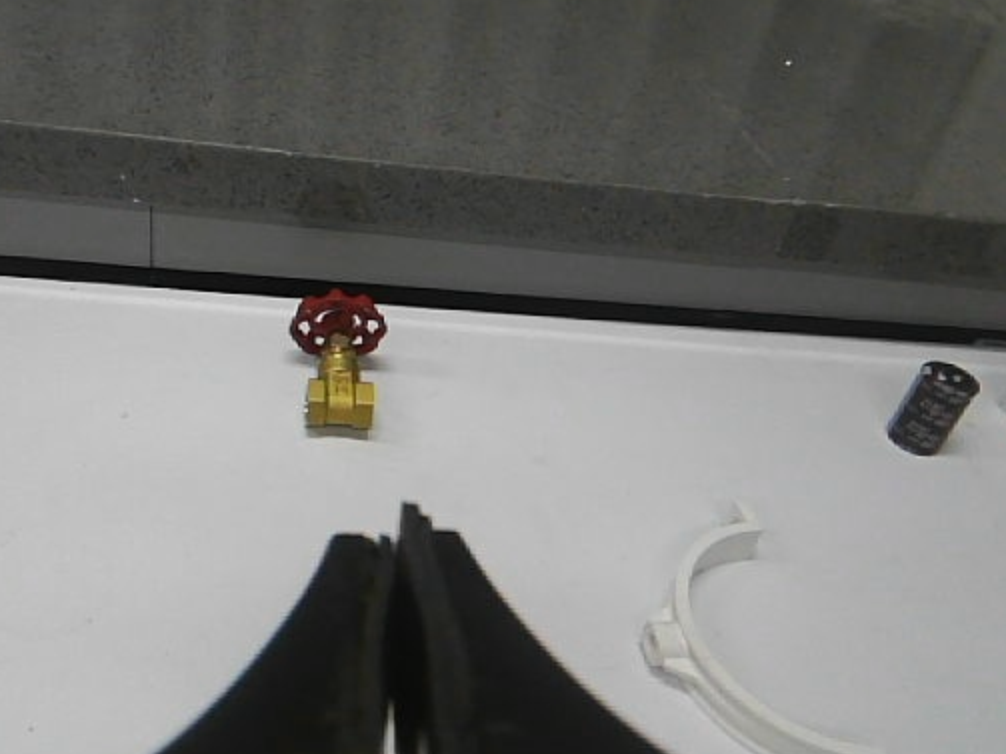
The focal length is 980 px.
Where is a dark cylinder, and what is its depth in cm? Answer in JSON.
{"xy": [943, 387], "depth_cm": 52.3}
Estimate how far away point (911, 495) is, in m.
0.514
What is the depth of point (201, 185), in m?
0.537
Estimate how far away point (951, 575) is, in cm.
47.1
